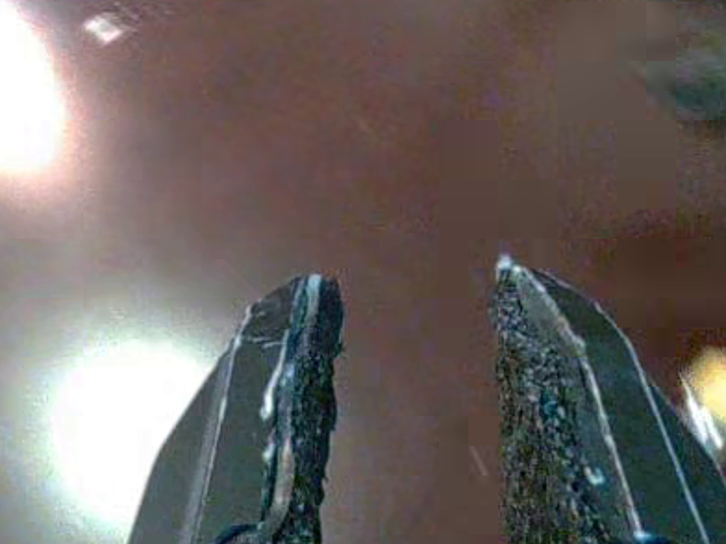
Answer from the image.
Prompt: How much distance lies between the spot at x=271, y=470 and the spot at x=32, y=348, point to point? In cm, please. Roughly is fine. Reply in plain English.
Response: Straight-line distance, the spot at x=271, y=470 to the spot at x=32, y=348: 20 cm.

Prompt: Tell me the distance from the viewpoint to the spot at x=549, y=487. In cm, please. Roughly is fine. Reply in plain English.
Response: In this image, the depth of the spot at x=549, y=487 is roughly 8 cm.

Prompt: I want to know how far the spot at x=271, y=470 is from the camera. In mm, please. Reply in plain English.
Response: The spot at x=271, y=470 has a depth from the camera of 72 mm.

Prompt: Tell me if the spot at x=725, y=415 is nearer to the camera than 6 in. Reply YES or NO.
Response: NO

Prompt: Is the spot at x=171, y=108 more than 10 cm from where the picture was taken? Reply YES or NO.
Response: YES

